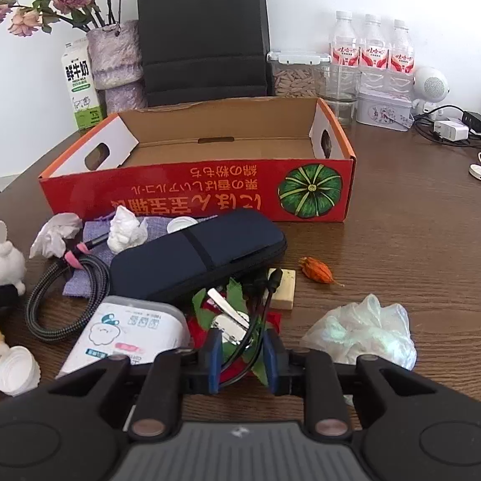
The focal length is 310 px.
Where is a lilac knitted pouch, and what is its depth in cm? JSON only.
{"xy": [153, 228], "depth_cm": 28.4}
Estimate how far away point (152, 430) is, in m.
0.055
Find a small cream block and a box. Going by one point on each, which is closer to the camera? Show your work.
Small cream block: at (283, 289), depth ≈ 22.7 cm
Box: at (199, 194), depth ≈ 28.1 cm
Comparison: 22.7 < 28.1
Closer: small cream block
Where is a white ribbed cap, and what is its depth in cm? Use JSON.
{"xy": [17, 369], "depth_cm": 17.8}
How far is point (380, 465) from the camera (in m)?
0.042
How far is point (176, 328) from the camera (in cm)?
17.8
